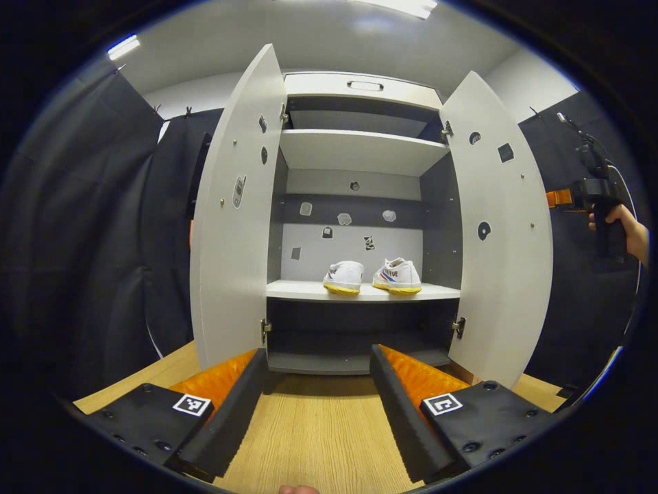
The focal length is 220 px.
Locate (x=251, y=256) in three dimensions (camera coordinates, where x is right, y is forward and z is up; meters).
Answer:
(-0.130, 0.353, -0.019)

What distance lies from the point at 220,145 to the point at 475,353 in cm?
58.3

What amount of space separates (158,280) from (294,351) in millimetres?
770

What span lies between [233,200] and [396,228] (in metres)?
0.552

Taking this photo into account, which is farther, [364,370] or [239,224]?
[364,370]

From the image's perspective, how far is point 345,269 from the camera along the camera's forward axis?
413mm

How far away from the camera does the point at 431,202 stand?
0.611 m

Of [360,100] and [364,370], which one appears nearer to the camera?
[364,370]

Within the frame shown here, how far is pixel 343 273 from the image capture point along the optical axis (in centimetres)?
41.1

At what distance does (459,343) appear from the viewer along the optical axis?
0.386 metres

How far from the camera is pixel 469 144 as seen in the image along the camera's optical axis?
376 millimetres

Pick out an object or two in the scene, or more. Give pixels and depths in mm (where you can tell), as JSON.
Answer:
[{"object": "black cloth wall", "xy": [80, 226]}, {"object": "wooden floor", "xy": [312, 439]}, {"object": "shoe cabinet", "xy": [360, 151], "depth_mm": 563}]

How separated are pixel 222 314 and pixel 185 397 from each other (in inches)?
7.67

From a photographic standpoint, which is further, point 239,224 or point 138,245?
point 138,245

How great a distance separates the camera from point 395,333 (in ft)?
2.109

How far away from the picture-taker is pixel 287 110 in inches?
22.12

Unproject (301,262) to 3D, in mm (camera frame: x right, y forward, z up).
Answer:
(-89, 699, -56)

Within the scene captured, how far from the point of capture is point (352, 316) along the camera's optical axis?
696 mm
